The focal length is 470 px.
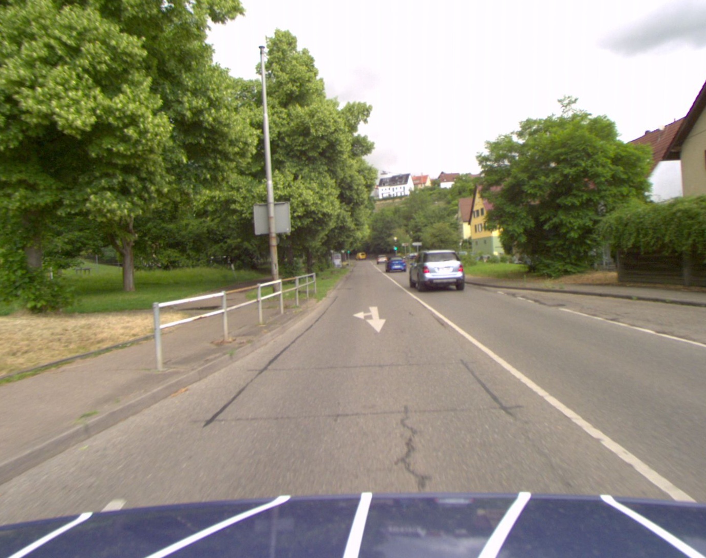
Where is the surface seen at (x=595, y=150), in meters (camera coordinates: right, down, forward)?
(8.61, -4.56, 16.11)

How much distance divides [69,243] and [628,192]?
85.9 ft

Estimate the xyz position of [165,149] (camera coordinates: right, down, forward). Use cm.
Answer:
(-356, -248, 893)

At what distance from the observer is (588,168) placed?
1612 cm

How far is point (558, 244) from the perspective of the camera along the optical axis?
740 inches

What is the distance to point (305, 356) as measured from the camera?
823 centimetres

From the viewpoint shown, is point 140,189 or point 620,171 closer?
point 140,189

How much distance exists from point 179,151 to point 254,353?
508cm

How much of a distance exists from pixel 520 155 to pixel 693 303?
1128 cm

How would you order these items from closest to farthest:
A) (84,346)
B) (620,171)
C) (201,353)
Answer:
(201,353) < (84,346) < (620,171)

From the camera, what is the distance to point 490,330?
32.4ft

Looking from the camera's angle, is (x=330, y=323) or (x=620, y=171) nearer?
(x=330, y=323)

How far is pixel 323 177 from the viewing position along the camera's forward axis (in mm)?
25973

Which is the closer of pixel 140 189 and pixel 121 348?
pixel 121 348

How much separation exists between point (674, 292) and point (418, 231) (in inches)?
2107

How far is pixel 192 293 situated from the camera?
85.3 feet

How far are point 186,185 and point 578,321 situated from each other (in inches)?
381

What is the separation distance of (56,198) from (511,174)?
1646cm

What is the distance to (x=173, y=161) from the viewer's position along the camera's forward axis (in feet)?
33.2

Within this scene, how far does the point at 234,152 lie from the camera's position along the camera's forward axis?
36.0 ft

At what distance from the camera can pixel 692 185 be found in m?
26.4

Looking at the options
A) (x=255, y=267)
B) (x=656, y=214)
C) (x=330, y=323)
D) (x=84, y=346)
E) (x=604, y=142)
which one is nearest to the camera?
(x=84, y=346)

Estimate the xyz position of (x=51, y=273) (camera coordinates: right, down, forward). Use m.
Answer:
(-6.89, -0.14, 10.94)
